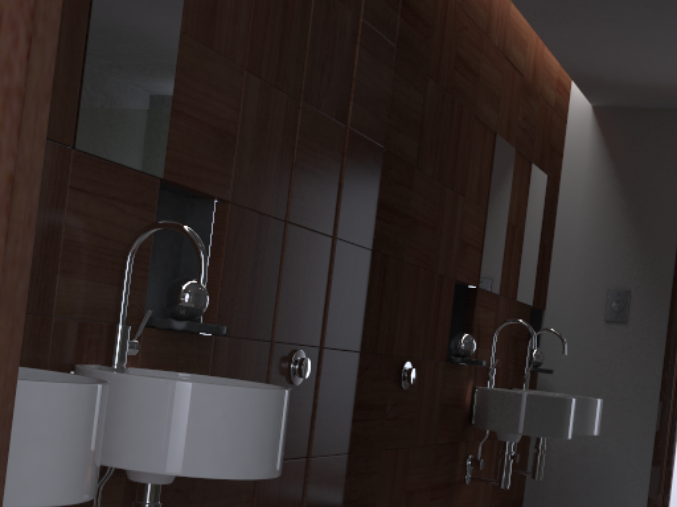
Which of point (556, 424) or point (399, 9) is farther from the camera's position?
point (399, 9)

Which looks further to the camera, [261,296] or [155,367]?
[261,296]

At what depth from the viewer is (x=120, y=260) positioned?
7.83 feet

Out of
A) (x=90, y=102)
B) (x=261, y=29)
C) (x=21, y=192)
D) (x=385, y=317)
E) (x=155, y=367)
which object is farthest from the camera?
(x=385, y=317)

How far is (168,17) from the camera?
249 cm

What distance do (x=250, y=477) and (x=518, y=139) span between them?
1.74 meters

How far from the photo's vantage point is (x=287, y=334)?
3134mm

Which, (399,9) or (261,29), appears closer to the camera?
(261,29)

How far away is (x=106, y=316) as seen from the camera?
2.35 metres

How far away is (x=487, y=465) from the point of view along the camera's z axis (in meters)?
3.42

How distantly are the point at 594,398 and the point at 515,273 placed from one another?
0.43 m

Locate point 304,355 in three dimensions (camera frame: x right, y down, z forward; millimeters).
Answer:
(-93, 283, 3224)

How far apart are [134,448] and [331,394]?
1433 millimetres

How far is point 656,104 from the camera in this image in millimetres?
3368

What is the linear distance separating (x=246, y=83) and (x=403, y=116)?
3.04ft

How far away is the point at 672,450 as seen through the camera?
3.23 meters

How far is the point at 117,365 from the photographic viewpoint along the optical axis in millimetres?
2289

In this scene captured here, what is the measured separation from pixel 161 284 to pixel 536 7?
150 cm

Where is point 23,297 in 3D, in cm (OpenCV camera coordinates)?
(-29, 4, 106)

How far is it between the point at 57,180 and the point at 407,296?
1.60m

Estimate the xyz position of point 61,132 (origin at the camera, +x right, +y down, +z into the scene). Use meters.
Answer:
(-0.51, -0.22, 2.18)

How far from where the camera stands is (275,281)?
3.05 m

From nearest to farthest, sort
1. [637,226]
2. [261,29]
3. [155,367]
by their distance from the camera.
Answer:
[155,367] < [261,29] < [637,226]
